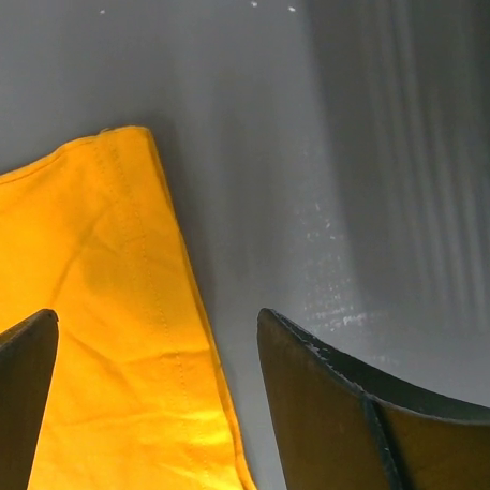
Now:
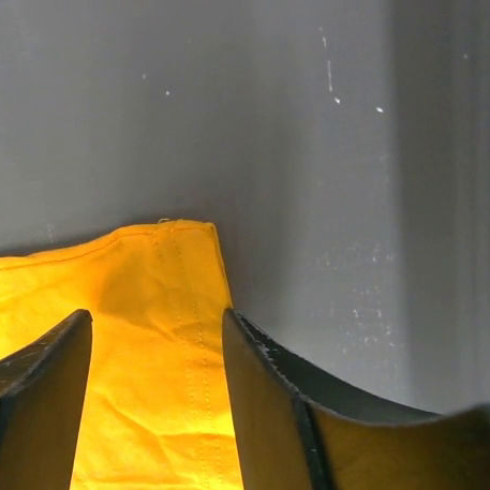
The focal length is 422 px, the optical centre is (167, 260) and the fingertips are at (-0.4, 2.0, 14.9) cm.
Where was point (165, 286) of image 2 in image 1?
[109, 198]
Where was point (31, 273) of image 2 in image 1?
out of view
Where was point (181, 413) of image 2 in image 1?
[139, 333]
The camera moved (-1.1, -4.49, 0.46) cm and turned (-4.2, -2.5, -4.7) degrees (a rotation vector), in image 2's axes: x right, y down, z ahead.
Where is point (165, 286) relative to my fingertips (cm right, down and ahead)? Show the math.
Match in image 1: (109, 198)
Lens distortion: small
Without the rotation = (109, 198) rotated by (4.2, 2.5, 4.7) degrees = (134, 163)
Shift in y = 163 - 286 = -123 px
Pixels from centre = 163 - 260 = -97 px
Depth = (focal length · move down - pixels from centre · move ahead) / shift = (422 · (-4.49) - (-97) · 0.46) / (-123) = (-1894.78 - (-44.62)) / (-123) = -1850.16 / (-123) = 15.0 cm
Right of the camera = (x - centre x) · depth / focal length = (165 - 167) · 15.0 / 422 = -0.1 cm
Down from the camera = (y - centre y) · depth / focal length = (286 - 260) · 15.0 / 422 = 0.9 cm
From the fingertips = (right, down, depth) - fingertips = (-0.1, 0.9, 15.0) - (-0.4, 2.0, 14.9) = (0.3, -1.1, 0.1) cm
Between the fingers? maybe
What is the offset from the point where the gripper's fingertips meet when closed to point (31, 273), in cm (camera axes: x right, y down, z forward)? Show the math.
Match in image 1: out of view, so can't triangulate
Depth ≈ 15.9 cm
Right of the camera = (x - centre x) · depth / focal length = (31 - 167) · 15.9 / 422 = -5.1 cm
Down from the camera = (y - centre y) · depth / focal length = (273 - 260) · 15.9 / 422 = 0.5 cm
From the fingertips = (right, down, depth) - fingertips = (-5.1, 0.5, 15.9) - (-0.4, 2.0, 14.9) = (-4.7, -1.5, 1.0) cm
Between the fingers? no
